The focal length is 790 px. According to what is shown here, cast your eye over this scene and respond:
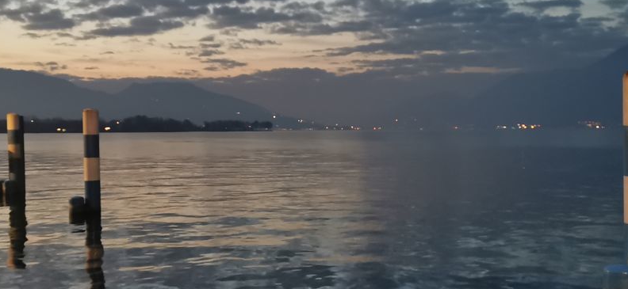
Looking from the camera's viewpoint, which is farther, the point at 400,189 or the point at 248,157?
the point at 248,157

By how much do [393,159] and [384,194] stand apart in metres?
33.6

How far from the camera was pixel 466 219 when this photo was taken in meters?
17.9

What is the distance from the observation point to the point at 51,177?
34.3 m

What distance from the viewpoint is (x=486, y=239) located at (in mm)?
14584

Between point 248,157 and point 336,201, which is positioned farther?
point 248,157

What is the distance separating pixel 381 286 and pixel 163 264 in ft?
11.1

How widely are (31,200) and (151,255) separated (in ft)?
37.9

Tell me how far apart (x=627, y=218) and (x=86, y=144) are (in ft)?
41.3

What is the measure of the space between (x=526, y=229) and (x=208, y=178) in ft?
61.7

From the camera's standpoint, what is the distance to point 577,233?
1545 centimetres

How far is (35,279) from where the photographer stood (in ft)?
33.5

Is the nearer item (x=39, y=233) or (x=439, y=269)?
(x=439, y=269)

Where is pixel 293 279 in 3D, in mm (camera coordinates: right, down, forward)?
(-266, 1768, 10301)

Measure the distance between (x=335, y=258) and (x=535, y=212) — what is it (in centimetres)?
887

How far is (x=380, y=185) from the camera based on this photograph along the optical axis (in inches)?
1153

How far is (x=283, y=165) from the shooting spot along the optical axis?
152ft

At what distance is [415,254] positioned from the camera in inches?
499

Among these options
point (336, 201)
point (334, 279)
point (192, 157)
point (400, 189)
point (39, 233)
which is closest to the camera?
point (334, 279)

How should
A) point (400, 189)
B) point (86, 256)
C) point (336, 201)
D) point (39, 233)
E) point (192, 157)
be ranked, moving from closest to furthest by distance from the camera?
1. point (86, 256)
2. point (39, 233)
3. point (336, 201)
4. point (400, 189)
5. point (192, 157)

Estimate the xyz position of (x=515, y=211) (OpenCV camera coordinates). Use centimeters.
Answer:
(504, 167, 1981)

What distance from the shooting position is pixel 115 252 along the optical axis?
12660 mm

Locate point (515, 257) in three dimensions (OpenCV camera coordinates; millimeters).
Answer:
(3107, 1756, 12237)
